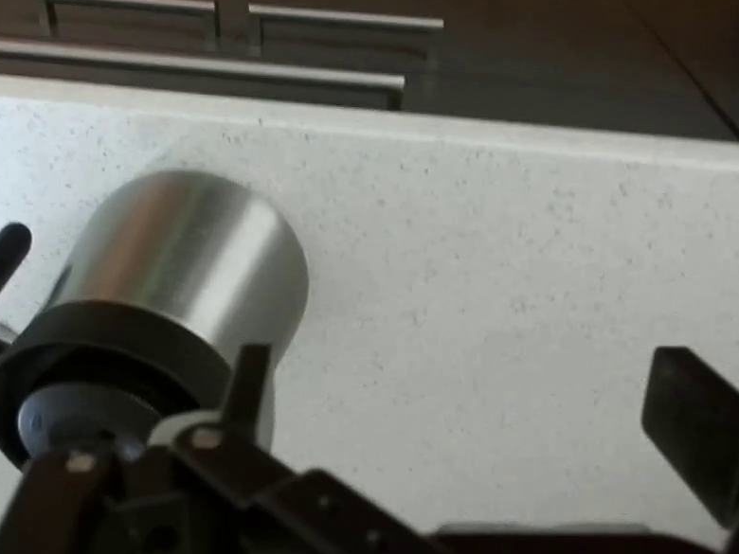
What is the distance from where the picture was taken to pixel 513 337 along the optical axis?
1.424 ft

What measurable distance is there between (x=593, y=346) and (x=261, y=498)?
370 mm

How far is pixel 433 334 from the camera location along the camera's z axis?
0.440 metres

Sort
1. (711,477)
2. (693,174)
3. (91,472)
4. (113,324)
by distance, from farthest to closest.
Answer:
(693,174), (113,324), (711,477), (91,472)

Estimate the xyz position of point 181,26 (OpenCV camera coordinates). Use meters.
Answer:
(-0.181, -0.241, 0.664)

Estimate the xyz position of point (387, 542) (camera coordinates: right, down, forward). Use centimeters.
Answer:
(0.2, 3.3, 8.6)

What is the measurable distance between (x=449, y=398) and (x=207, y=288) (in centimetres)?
19.8

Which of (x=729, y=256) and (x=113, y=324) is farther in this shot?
(x=729, y=256)

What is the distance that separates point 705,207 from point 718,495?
0.283 meters

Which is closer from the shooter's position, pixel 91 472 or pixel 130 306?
pixel 91 472

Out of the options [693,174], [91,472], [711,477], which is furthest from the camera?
[693,174]

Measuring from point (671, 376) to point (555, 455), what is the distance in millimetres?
349

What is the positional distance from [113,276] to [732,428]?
0.882 ft

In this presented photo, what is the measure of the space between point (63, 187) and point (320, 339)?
0.609 ft

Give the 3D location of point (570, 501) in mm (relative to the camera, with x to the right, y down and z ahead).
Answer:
(144, 162, 507)

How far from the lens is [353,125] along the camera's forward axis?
0.388 metres

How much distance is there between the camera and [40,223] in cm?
42.7

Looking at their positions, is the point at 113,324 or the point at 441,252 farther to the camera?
the point at 441,252

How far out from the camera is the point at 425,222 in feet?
1.320

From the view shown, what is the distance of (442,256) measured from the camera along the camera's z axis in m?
0.410

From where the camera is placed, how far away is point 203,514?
111 millimetres

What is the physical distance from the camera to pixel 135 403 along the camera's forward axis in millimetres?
284

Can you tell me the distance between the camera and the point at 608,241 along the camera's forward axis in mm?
396
